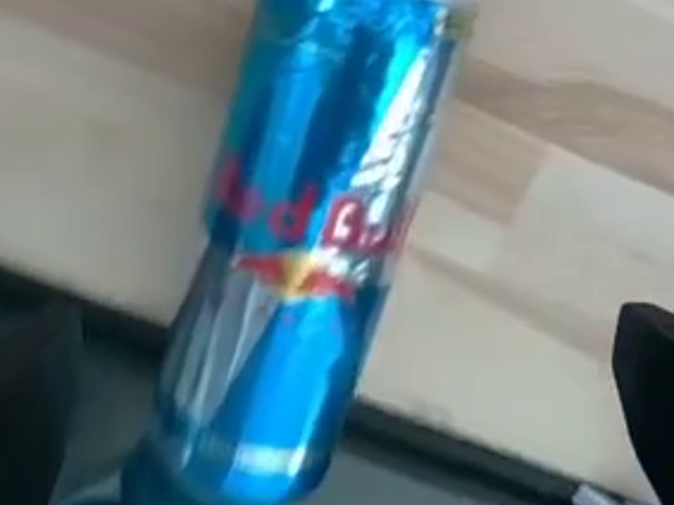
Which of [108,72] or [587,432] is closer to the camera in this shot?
[108,72]

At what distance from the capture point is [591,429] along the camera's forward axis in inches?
10.39

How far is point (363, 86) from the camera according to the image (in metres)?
0.17

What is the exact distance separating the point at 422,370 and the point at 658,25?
4.87 inches

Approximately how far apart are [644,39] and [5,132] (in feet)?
0.60

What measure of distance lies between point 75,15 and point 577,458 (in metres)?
0.21

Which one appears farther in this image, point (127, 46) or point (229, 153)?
point (127, 46)

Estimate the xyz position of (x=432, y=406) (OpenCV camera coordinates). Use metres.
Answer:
(0.031, 0.050, 0.257)

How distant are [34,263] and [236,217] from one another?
0.08 meters

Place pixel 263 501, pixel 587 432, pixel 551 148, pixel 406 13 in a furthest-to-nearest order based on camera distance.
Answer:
pixel 587 432 > pixel 551 148 > pixel 263 501 > pixel 406 13

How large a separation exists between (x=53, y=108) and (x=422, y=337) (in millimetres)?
131

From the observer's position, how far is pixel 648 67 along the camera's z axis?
22.3cm

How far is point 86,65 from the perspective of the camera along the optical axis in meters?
0.21

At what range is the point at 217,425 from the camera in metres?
0.19

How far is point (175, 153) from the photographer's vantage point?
0.733 feet

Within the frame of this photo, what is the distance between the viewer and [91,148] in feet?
0.73

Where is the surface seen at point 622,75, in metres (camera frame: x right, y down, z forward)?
(0.081, -0.051, 0.223)

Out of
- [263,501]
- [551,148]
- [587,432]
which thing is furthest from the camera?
[587,432]

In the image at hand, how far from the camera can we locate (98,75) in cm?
21.4

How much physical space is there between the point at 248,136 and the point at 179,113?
0.05 meters

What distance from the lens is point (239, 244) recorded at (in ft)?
0.60

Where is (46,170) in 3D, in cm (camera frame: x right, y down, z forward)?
(-8.5, -2.4, 22.3)

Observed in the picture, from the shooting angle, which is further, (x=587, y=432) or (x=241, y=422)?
(x=587, y=432)
